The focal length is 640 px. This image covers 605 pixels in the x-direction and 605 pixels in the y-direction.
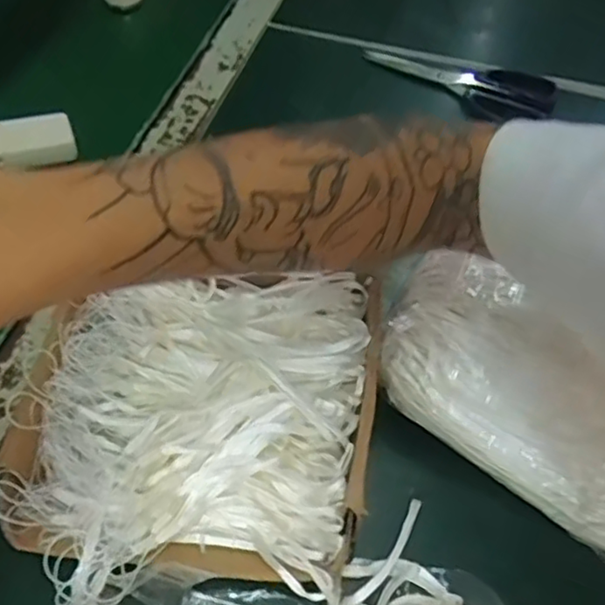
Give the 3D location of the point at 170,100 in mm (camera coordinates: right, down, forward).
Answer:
(-118, -182, 577)

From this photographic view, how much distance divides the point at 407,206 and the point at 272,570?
195mm

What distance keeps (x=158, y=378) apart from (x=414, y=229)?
181 mm

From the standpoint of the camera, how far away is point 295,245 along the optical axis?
0.934 feet

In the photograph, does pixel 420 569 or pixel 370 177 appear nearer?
pixel 370 177

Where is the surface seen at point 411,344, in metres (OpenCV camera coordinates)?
(0.065, 0.025, 0.379)

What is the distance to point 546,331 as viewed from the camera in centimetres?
37.1

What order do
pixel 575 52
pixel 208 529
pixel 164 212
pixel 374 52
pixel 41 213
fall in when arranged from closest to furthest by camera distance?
pixel 41 213
pixel 164 212
pixel 208 529
pixel 374 52
pixel 575 52

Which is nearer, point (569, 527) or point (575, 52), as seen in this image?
point (569, 527)

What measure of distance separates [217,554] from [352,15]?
0.566 metres

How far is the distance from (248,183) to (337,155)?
0.046 metres

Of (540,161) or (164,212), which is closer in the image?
(164,212)

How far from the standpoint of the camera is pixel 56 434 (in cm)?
36.9

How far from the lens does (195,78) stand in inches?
23.21

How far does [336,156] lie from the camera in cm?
28.5

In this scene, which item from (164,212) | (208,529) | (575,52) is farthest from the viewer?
(575,52)

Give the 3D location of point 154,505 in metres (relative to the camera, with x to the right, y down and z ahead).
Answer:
(-0.079, 0.108, 0.344)

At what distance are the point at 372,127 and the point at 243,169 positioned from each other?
0.069 meters

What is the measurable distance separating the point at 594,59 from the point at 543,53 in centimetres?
8.1

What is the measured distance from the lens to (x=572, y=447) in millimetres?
359

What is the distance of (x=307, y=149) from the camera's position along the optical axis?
28.2cm

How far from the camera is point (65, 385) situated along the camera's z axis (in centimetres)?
37.7

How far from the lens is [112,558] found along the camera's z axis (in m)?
0.327
